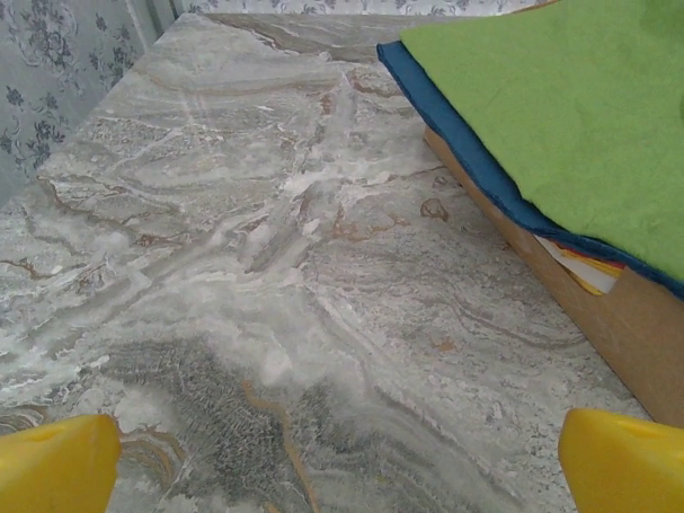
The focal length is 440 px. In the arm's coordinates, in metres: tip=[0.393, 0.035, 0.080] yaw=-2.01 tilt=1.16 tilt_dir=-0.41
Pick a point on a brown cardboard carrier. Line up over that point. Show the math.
Brown cardboard carrier: at (632, 324)
Going straight down, the gripper lands at: (345, 508)
Offset right in the picture ≈ 0.094 m
Offset up in the picture ≈ 0.045 m
Picture right, in the arm's axes = (cos(yaw), sin(yaw)) = (cos(-2.01), sin(-2.01)) = (-0.425, -0.905)
Picture up, in the arm's axes = (-sin(yaw), cos(yaw)) = (0.905, -0.425)
Move = offset right × picture right + offset up × picture up = 0.094 × (-0.425, -0.905) + 0.045 × (0.905, -0.425) = (0.001, -0.104) m
Target = tip + move = (0.393, 0.035) + (0.001, -0.104) = (0.394, -0.069) m
Length of the move = √(0.001² + (-0.104)²) = 0.104 m
Lined up already (within 0.02 m)? 0.104 ≥ 0.02, so no
